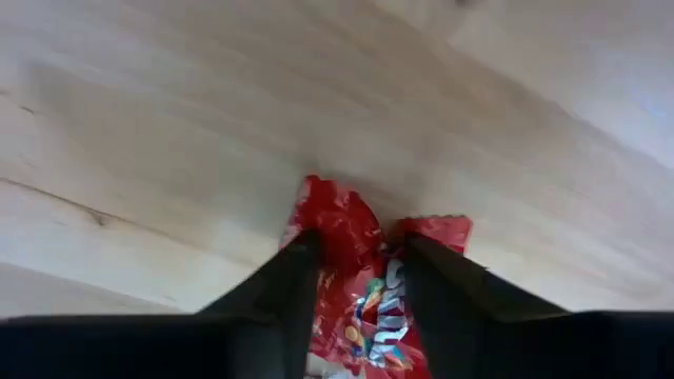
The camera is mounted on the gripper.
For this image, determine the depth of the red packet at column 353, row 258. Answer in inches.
3.8 in
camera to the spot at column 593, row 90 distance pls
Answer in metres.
0.069 m
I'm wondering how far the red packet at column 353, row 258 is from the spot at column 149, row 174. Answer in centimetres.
5.8 cm
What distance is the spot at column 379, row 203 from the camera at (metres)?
0.089 m
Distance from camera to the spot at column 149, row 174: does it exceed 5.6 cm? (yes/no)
yes
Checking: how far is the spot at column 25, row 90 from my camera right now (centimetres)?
7.3 cm
